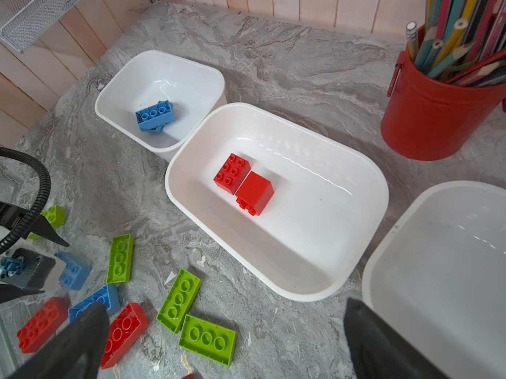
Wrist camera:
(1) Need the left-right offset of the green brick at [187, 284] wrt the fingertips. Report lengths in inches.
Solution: Left 2.2 inches.
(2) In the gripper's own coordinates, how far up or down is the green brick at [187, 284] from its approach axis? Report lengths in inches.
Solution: Down 6.7 inches.
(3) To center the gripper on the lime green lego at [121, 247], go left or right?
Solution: Left.
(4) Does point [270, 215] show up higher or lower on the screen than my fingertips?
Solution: Higher.
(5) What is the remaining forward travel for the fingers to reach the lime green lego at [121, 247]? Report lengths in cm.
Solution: ~22.4 centimetres.
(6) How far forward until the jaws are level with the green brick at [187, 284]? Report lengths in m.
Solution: ~0.162 metres.
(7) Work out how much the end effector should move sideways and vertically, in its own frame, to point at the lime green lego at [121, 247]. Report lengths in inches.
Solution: Left 6.5 inches, down 6.6 inches.
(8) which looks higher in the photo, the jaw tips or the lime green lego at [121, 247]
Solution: The lime green lego at [121, 247].
